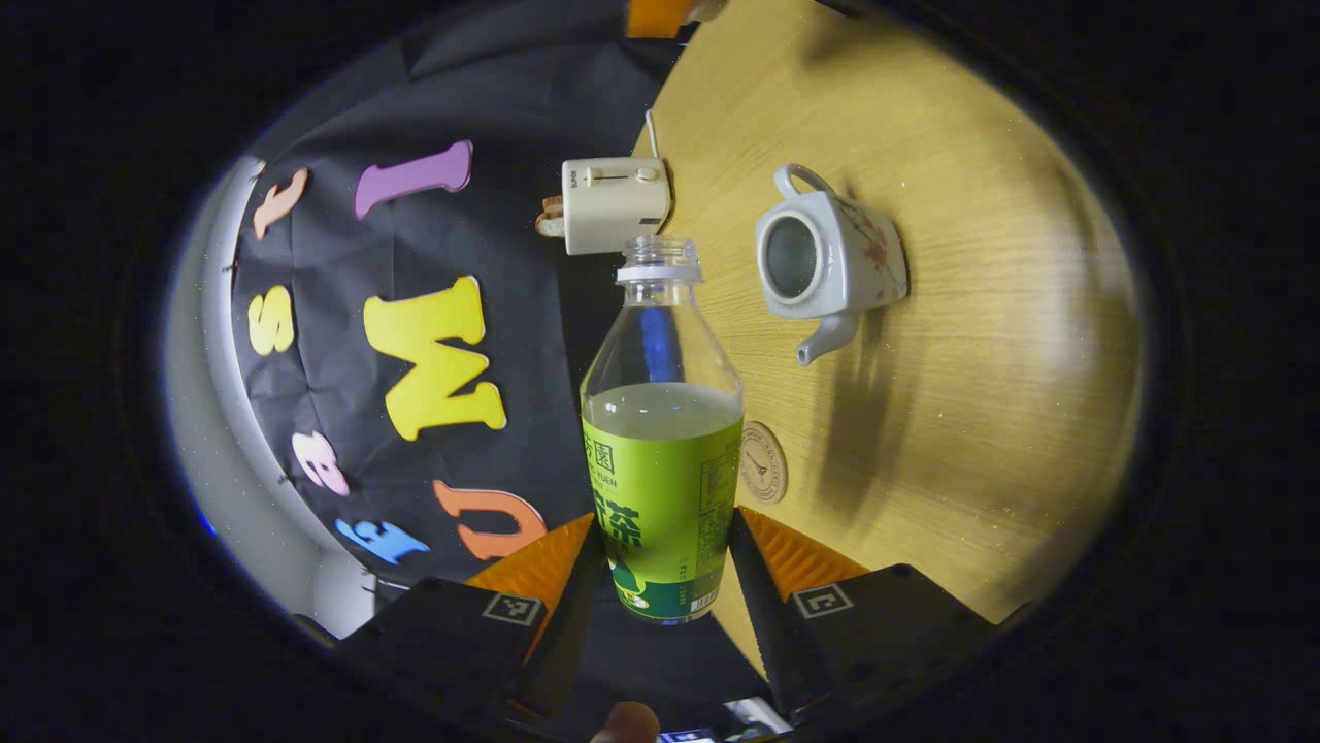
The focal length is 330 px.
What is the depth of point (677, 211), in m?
0.38
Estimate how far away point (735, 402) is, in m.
0.11
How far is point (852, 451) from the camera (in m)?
0.17
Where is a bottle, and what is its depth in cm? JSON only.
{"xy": [662, 385], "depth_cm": 9.9}
